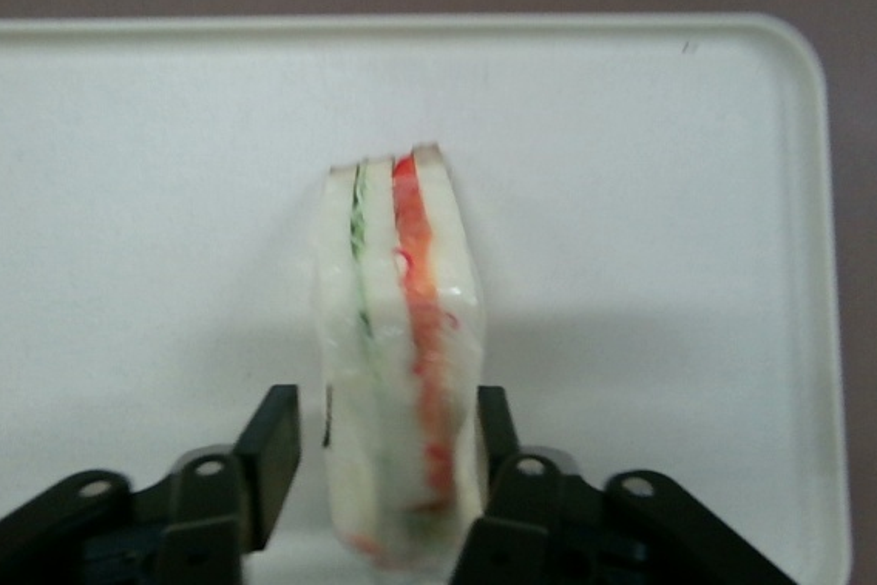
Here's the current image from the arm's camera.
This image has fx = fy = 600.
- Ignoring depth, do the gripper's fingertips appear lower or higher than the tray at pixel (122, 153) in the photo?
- Lower.
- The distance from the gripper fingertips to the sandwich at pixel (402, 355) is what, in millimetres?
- 17 millimetres.
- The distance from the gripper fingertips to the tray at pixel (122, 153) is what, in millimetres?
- 152 millimetres.
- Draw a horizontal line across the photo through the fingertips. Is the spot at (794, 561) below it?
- Yes.
